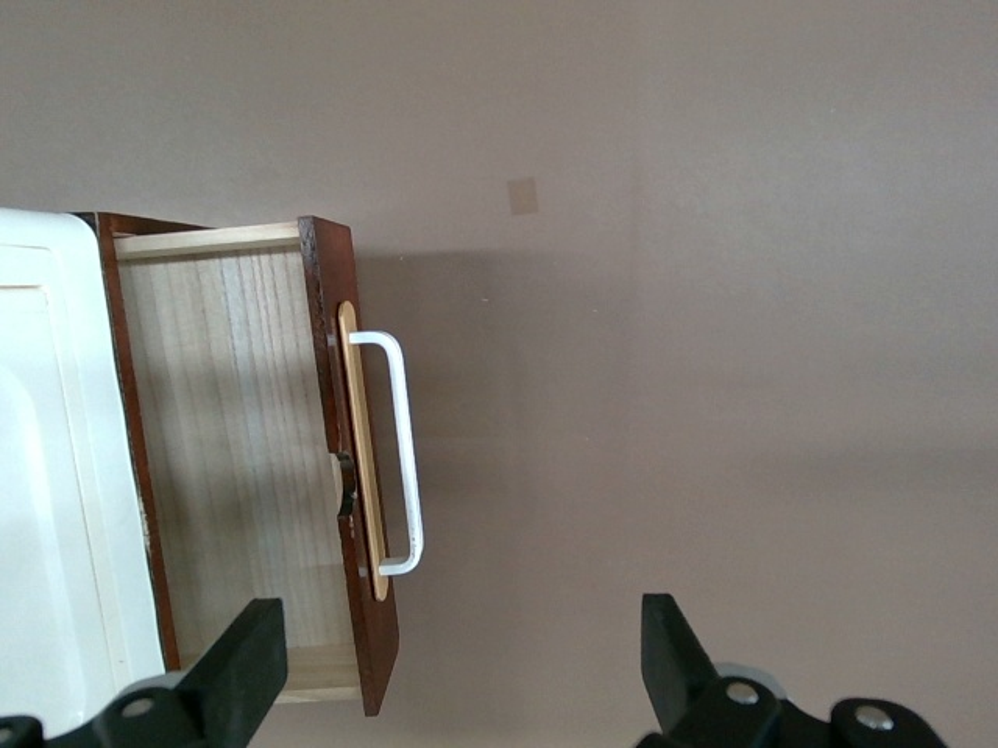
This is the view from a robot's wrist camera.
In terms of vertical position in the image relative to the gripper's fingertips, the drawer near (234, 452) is further up.
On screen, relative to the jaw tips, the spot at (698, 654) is lower.
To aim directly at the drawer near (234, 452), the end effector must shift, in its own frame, down.
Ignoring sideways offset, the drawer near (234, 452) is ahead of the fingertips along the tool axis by 25.8cm.
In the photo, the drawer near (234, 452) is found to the left of the gripper.
